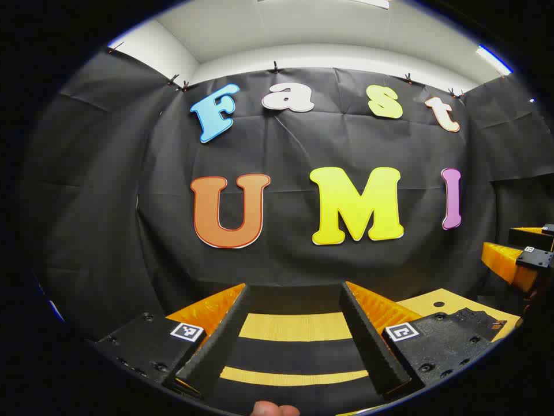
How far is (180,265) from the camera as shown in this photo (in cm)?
64.2

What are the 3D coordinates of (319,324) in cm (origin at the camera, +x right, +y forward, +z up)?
(13.7, 51.7, -46.7)

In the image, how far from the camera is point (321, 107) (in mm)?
644

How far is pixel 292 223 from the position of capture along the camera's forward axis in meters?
0.614

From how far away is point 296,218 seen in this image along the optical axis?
0.615 m

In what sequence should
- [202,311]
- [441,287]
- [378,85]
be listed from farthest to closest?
[378,85], [441,287], [202,311]

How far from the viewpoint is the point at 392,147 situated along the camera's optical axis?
59.8 centimetres

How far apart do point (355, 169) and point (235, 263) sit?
57.5cm

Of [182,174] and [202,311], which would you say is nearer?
[202,311]

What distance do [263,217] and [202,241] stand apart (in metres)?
0.260

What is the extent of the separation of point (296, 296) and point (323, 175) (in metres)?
0.499

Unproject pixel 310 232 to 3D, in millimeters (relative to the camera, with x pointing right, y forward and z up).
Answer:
(110, 604, -94)

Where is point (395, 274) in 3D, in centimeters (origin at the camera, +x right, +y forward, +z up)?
(45.0, 56.0, -29.5)

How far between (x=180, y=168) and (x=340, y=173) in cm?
63.8

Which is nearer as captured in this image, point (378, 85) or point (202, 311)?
point (202, 311)

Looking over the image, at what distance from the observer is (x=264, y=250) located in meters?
0.615

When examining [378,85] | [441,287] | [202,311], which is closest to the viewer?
[202,311]

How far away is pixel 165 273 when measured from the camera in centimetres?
65.1

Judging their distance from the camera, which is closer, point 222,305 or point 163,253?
point 222,305

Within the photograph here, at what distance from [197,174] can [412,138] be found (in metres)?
0.935

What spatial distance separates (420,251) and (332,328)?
486 mm

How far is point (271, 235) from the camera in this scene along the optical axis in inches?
24.32

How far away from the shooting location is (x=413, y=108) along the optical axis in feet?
1.980
